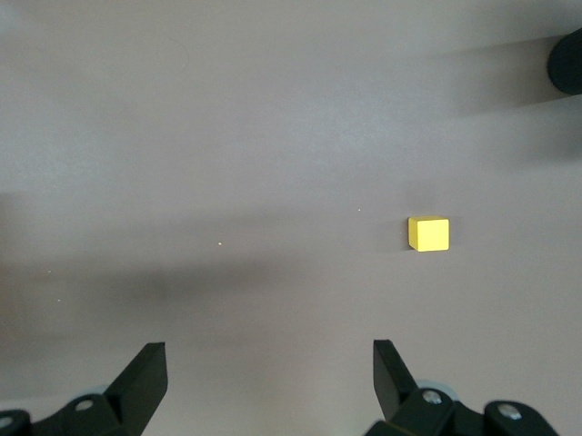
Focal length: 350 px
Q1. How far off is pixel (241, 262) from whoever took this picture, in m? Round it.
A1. 0.62 m

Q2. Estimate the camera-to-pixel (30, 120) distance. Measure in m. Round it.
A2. 0.58 m

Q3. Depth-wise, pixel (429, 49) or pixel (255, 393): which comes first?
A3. pixel (429, 49)

